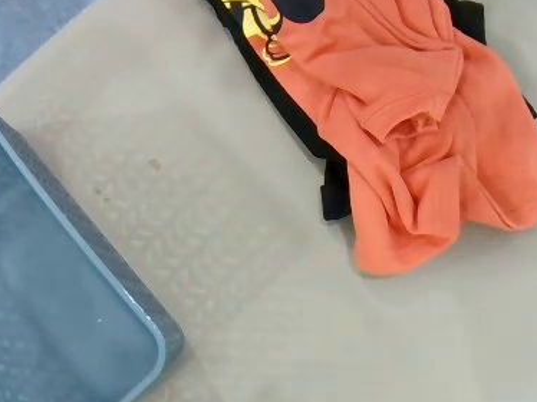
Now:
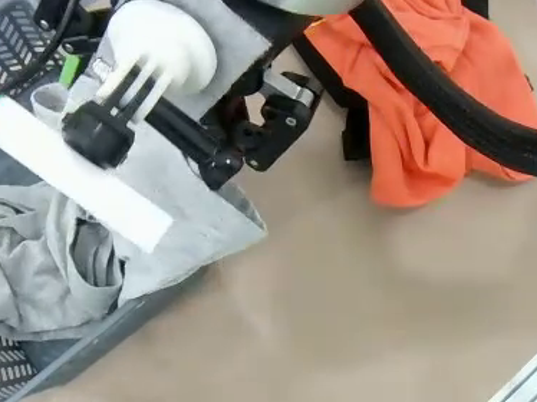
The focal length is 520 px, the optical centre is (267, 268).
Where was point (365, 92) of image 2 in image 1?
[342, 146]
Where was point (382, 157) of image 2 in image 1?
[365, 219]
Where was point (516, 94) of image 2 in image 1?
[518, 131]
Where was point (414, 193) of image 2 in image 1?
[403, 258]
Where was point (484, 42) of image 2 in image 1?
[481, 73]
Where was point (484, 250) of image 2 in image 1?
[483, 308]
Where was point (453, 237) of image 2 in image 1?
[448, 297]
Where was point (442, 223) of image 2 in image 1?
[436, 281]
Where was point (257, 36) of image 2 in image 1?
moved
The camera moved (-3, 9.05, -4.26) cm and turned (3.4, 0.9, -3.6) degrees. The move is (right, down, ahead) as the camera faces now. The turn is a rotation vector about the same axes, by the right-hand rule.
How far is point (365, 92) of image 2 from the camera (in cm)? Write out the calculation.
Match in image 1: (342, 146)
Lens distortion: too large to triangulate
Estimated depth ≈ 43.9 cm
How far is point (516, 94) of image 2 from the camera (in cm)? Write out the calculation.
Match in image 1: (518, 131)
Lens distortion: too large to triangulate
Estimated depth ≈ 45.3 cm
